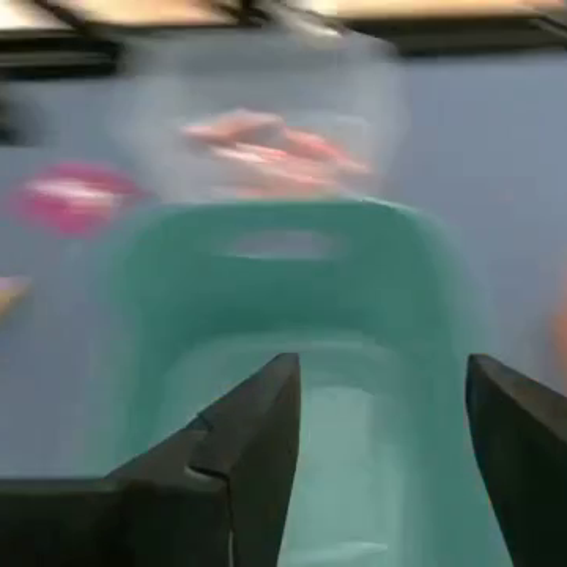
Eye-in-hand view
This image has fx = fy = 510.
| the green bin at (254, 281) L-R distance from jaws | Left: 6.3 cm |
